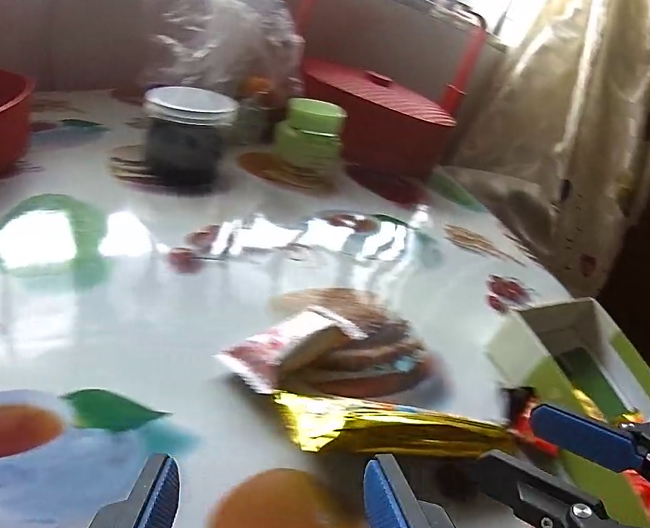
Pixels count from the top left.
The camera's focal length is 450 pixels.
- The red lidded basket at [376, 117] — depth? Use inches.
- 17.9 inches.
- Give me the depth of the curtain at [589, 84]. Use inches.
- 25.1 inches.
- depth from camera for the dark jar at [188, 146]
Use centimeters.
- 32.5 centimeters.
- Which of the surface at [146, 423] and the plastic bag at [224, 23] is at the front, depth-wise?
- The surface at [146, 423].
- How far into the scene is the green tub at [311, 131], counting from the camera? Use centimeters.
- 38.8 centimeters.
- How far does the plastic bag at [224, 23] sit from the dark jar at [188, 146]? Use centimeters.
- 14.5 centimeters.
